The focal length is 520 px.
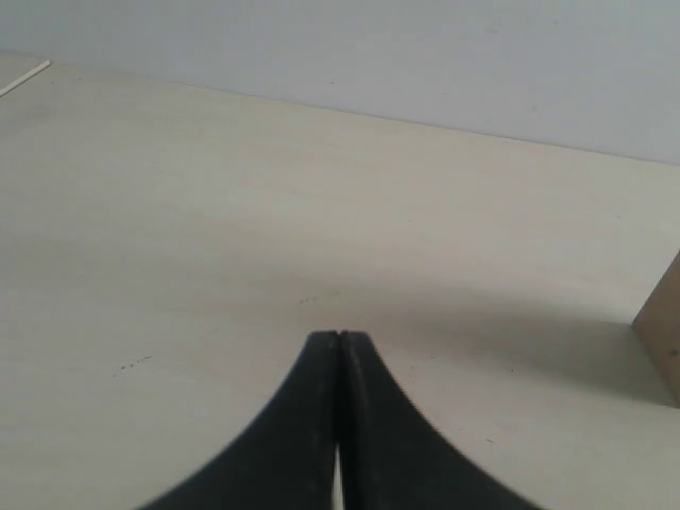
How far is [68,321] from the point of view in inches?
13.08

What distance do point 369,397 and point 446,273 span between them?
1.154 ft

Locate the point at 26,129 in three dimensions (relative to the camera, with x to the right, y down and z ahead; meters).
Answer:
(-0.302, -0.099, 0.511)

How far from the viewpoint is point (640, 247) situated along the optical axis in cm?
50.5

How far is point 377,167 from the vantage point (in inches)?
21.89

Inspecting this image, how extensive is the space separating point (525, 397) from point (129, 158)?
395 millimetres

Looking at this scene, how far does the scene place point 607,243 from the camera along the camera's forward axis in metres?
0.500

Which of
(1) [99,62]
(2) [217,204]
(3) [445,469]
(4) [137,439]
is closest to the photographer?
(3) [445,469]

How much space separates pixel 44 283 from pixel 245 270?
0.134 metres

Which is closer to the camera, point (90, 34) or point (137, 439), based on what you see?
point (137, 439)

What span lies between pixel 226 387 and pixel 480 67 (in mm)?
479

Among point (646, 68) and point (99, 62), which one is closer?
point (646, 68)

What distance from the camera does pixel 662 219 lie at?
0.554m

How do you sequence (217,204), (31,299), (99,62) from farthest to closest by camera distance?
(99,62) > (217,204) > (31,299)

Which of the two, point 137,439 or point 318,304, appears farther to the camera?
point 318,304

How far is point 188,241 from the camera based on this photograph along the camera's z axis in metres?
0.411

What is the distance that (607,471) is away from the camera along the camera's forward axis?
11.96 inches

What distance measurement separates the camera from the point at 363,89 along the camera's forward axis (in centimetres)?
64.3

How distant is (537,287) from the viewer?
43.1cm

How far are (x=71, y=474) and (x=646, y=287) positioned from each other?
0.447 m

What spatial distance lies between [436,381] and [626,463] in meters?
0.116

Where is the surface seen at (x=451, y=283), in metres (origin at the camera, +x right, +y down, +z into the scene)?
(0.090, 0.041, 0.419)

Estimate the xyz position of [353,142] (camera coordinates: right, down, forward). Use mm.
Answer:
(17, -101, 593)
